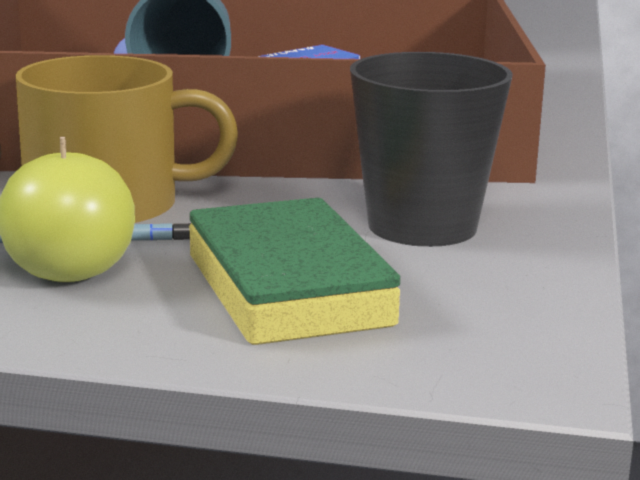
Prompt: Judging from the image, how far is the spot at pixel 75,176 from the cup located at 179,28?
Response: 33.5 cm

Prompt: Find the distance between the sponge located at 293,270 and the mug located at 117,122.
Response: 16.0 cm

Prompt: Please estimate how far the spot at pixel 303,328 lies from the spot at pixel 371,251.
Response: 5.9 cm

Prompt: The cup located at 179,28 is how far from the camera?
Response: 92.7 cm

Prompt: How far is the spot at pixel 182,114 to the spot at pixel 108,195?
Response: 17.6 cm

